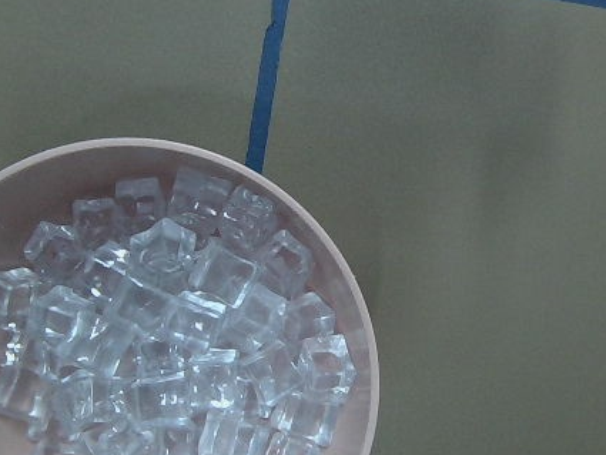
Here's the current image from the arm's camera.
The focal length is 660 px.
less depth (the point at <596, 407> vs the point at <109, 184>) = point at <109, 184>
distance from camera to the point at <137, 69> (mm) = 366
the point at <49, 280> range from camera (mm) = 324
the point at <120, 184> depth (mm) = 317
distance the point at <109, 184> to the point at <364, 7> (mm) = 167
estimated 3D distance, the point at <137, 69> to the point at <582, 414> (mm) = 315
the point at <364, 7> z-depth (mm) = 363
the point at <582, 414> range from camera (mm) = 367
